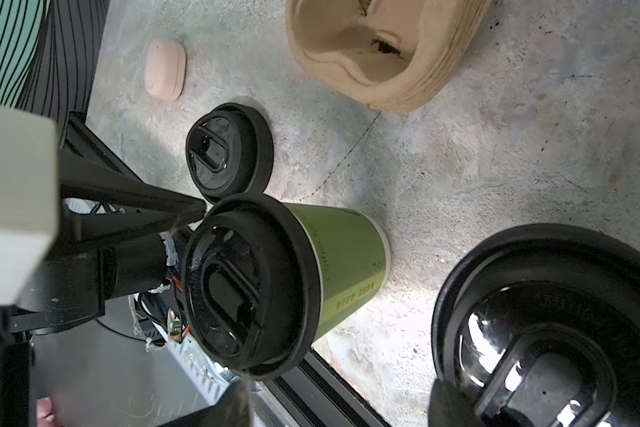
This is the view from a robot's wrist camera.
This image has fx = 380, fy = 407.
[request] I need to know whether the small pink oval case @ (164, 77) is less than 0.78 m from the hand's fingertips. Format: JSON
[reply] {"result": true}
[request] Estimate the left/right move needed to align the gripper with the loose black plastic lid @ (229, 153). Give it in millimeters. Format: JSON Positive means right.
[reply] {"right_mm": -89}
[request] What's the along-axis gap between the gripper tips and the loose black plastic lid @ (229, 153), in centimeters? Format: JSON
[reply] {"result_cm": 24.6}
